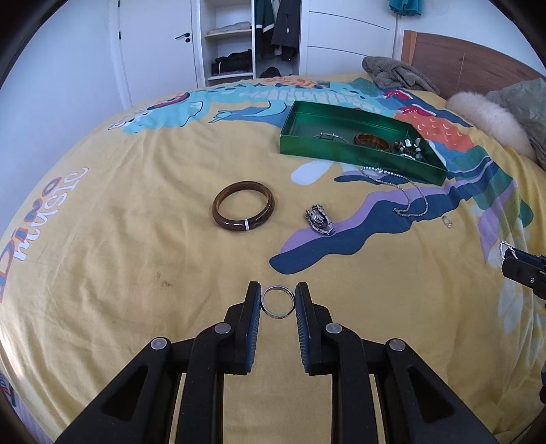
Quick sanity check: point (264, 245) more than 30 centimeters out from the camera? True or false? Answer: false
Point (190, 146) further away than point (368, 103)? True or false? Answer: false
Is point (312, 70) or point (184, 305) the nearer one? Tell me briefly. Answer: Point (184, 305).
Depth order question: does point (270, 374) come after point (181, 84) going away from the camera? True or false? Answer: false
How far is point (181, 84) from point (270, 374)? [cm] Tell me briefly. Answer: Around 236.2 centimeters, point to point.
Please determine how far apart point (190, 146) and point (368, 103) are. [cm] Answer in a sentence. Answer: I get 60.6 centimeters.
